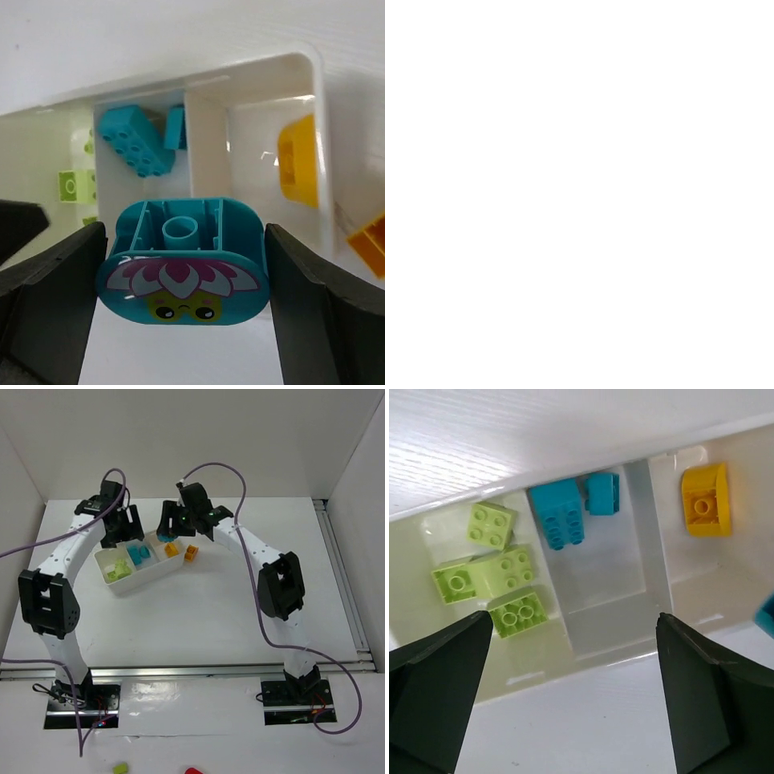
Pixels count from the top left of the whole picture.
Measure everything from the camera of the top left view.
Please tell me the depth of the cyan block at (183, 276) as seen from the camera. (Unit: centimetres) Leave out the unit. 12.1
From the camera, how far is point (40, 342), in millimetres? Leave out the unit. 90
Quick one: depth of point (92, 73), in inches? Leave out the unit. 14.5
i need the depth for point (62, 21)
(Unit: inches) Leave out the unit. 15.1
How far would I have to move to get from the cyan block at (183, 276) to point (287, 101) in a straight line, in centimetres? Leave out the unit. 19.1
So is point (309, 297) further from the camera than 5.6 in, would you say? No
